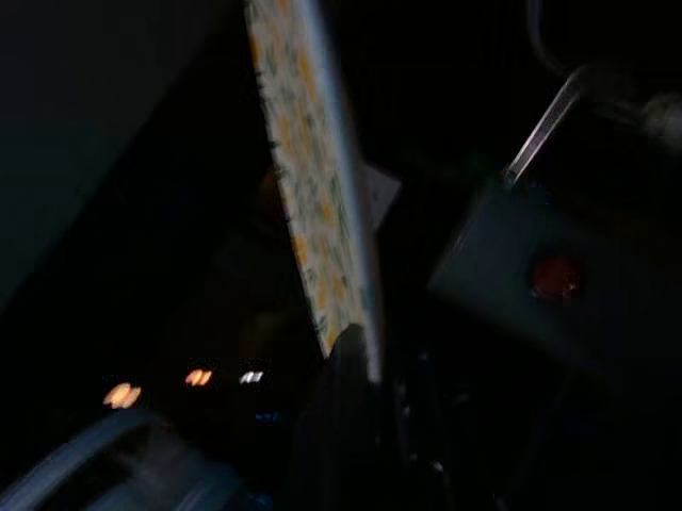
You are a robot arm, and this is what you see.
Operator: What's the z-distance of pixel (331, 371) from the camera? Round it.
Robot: 8 centimeters.
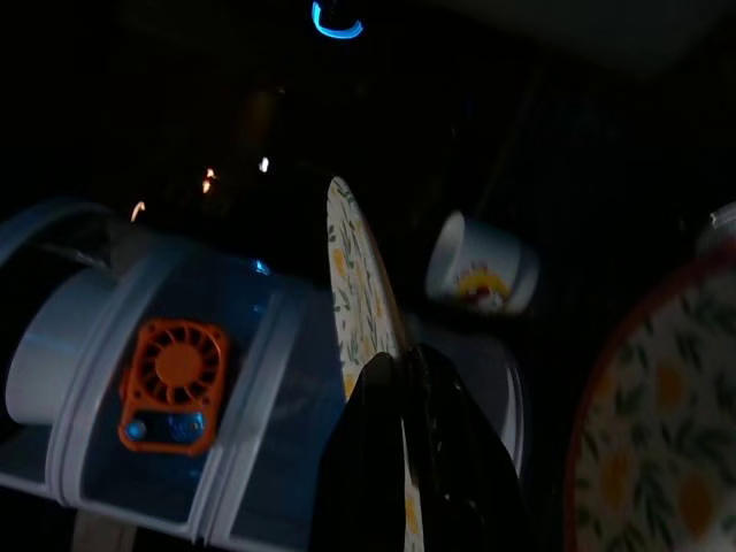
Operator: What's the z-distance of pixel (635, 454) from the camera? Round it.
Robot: 20 centimeters.
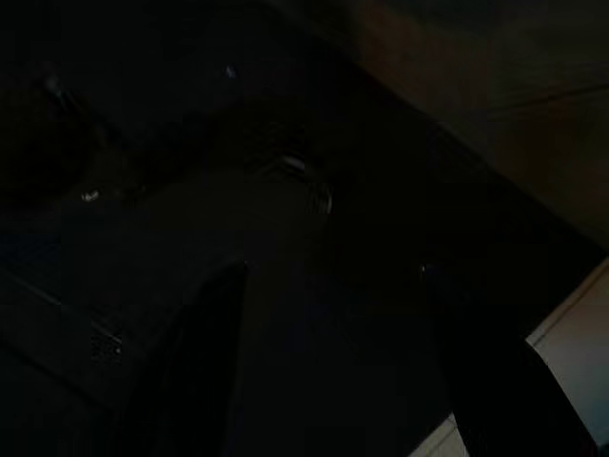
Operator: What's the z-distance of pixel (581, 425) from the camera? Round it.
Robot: 7 centimeters.
